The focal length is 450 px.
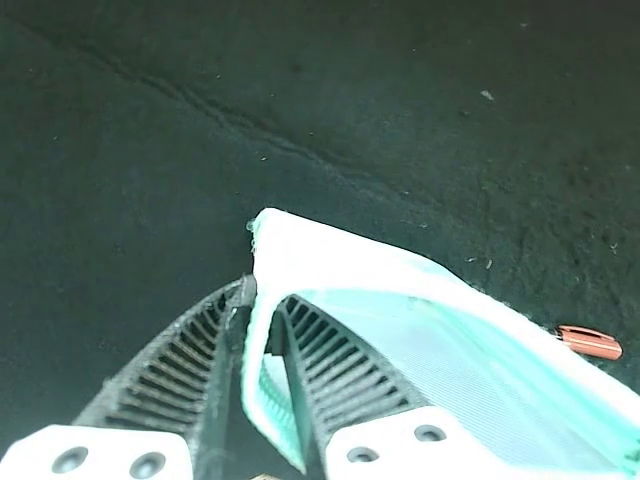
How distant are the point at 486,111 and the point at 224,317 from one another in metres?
0.223

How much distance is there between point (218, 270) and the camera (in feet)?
0.935

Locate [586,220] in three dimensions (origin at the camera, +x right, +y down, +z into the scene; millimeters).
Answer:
(160, -8, 264)

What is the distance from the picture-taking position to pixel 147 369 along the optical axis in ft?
0.311

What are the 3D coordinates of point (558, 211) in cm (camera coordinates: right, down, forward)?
(14.5, -1.3, 26.6)

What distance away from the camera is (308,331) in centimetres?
11.0

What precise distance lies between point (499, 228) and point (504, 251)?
0.045ft

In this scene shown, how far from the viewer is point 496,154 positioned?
0.895ft

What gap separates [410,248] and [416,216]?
20 mm

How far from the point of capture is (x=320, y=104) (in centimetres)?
28.6

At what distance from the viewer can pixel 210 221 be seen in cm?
28.8

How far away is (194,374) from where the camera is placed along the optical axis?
9.8 centimetres

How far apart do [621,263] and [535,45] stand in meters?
0.137

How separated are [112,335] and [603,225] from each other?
0.301m

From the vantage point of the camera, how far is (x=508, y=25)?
0.908 feet

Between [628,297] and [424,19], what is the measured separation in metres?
0.202

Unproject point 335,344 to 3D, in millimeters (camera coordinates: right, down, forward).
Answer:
(6, 25, 105)

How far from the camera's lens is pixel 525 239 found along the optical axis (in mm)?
268
